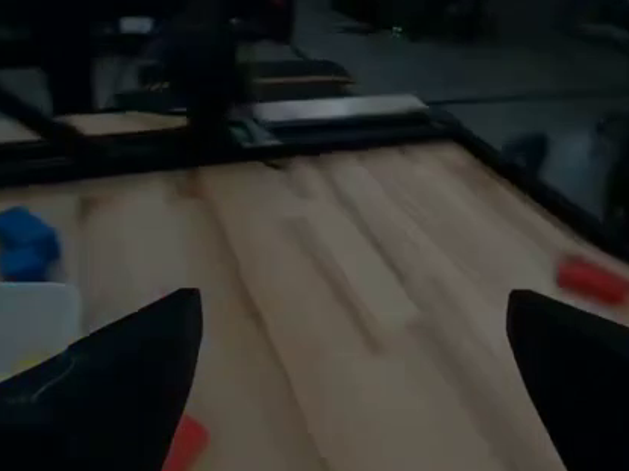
Question: Drawing a vertical divider line midway between the blue block at pixel (20, 229) and the red block at pixel (191, 438), which side of it is the red block at pixel (191, 438) on, right or left?
Answer: right

Question: If you cropped rows off the bottom of the photo one at a time, which of the red block at pixel (191, 438) or the blue block at pixel (20, 229) would disappear first?
Answer: the red block

Question: If the image were rotated 180 degrees, which side of the red block at pixel (191, 438) would the blue block at pixel (20, 229) be on, right or left?
Answer: right

Question: With y pointing up, when moving the mouse from the blue block at pixel (20, 229) to the red block at pixel (191, 438), is the vertical offset positive or negative?
Answer: negative

